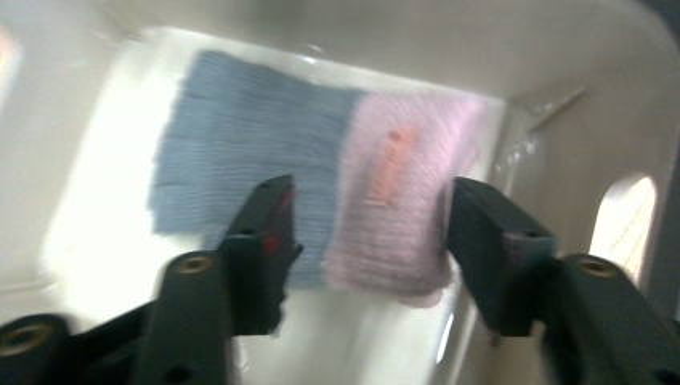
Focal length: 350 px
From the viewpoint of this photo, the knit glove at pixel x=321, y=175 is 6.4 in away.
From the viewpoint of this photo, the spot at pixel x=37, y=180 is 7.3 in away.
From the viewpoint of this photo, the spot at pixel x=384, y=34 is 6.2 in away.
